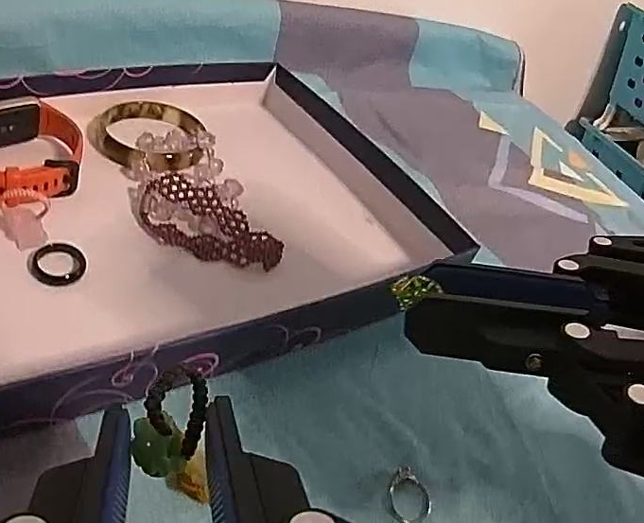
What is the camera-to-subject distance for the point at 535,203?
0.41 m

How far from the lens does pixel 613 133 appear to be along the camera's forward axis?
2.900 ft

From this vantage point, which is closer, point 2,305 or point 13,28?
point 2,305

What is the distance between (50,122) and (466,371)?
23.7 centimetres

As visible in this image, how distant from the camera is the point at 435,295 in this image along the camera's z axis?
162 mm

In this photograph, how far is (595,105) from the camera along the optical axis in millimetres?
908

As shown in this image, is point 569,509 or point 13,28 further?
point 13,28

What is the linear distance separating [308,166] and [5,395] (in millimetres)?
231

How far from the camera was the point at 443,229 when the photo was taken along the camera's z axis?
293mm

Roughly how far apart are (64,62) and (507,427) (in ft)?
1.12

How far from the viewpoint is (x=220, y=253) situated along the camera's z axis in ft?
0.84

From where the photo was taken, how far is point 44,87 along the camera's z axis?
0.27 metres

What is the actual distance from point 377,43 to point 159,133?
286 millimetres

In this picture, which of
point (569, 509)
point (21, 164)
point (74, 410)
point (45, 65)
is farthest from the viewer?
point (45, 65)

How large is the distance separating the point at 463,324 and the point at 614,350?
0.145ft

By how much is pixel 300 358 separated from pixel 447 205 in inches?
6.84

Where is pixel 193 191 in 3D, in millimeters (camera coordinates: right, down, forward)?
(-59, -33, 263)

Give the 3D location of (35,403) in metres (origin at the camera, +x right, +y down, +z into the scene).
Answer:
(-0.083, 0.043, 0.153)

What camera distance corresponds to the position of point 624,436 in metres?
0.12

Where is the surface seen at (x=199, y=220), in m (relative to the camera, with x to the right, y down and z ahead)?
(-0.056, -0.019, 0.261)

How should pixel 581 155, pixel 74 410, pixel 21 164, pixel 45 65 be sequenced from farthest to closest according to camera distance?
pixel 581 155
pixel 45 65
pixel 21 164
pixel 74 410

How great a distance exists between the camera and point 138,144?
0.29 meters

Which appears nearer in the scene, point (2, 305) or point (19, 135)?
point (2, 305)
